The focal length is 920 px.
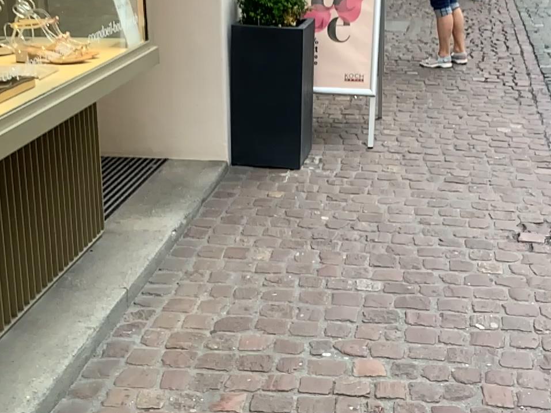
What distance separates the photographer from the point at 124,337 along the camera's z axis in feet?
9.60

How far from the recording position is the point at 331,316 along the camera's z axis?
120 inches

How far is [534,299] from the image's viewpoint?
3140 mm

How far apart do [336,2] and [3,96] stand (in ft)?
9.04

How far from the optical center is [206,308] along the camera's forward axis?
10.2 feet

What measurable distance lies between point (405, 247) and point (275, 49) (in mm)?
1289

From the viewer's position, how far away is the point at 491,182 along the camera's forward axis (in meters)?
4.30

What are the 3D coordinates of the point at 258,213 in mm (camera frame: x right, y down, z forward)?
(-72, 27, 3949)

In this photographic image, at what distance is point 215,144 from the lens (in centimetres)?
446

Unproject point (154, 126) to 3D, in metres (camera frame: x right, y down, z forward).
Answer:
(-0.59, -0.39, 4.50)

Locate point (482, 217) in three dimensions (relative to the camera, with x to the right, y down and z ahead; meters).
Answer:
(0.88, 0.05, 3.88)

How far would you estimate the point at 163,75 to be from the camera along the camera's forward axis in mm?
4408

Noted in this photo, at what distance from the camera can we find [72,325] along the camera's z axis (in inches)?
112

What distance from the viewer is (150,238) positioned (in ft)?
11.6
